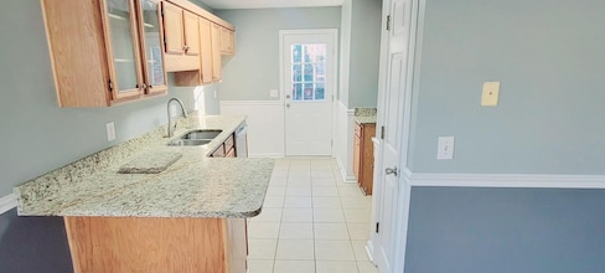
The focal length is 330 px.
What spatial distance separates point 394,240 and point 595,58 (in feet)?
4.16

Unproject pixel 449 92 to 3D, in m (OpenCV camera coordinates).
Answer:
(0.68, -0.20, 1.58)

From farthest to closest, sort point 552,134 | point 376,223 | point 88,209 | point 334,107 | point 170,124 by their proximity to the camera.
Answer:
point 334,107 > point 170,124 > point 376,223 > point 552,134 > point 88,209

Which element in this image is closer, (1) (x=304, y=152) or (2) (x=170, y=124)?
(2) (x=170, y=124)

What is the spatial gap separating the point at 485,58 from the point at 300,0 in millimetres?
3172

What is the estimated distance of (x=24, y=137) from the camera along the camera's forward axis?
1.43 m

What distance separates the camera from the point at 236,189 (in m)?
1.60

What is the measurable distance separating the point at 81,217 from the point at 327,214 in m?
2.21

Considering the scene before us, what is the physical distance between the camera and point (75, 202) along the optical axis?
1.43 m

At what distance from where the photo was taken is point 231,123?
3646mm

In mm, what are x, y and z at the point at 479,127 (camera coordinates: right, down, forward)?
(835, -42, 1619)

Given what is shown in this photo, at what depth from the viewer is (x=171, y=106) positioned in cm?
325

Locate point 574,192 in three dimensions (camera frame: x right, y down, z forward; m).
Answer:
(1.35, 0.28, 1.71)

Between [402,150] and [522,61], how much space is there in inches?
26.0

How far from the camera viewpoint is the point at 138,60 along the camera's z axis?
1.92m

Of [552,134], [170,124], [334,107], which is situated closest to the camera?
[552,134]

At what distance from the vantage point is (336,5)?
187 inches

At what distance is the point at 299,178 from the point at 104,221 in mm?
2899

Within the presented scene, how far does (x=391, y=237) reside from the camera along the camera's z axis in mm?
2017

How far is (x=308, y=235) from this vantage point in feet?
9.43

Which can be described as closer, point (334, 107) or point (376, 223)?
point (376, 223)

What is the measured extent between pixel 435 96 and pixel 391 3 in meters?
0.81

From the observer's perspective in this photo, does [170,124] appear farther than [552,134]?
Yes
